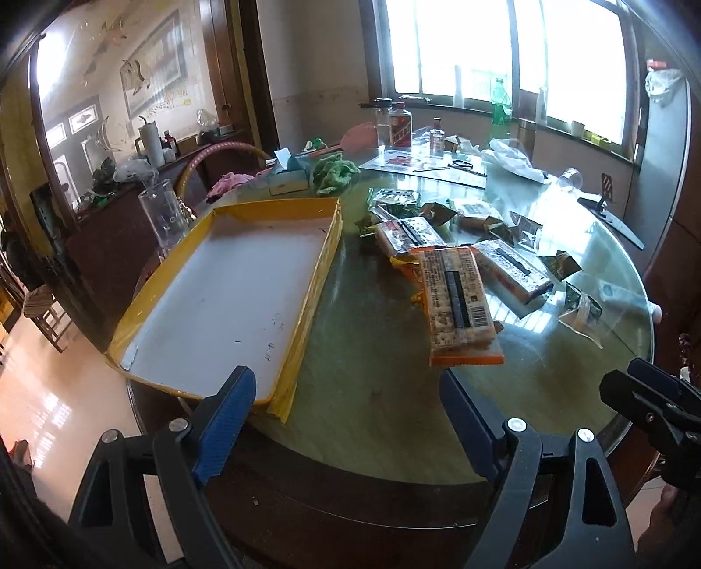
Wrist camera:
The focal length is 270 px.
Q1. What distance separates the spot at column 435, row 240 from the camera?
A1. 29.0 cm

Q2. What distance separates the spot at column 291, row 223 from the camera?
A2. 39.3 cm

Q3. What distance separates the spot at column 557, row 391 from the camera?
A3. 20.8 cm

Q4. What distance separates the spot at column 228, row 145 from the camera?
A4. 128.4 cm

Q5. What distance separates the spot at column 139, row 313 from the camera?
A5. 25.4 cm

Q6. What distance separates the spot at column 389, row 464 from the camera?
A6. 19.1 cm

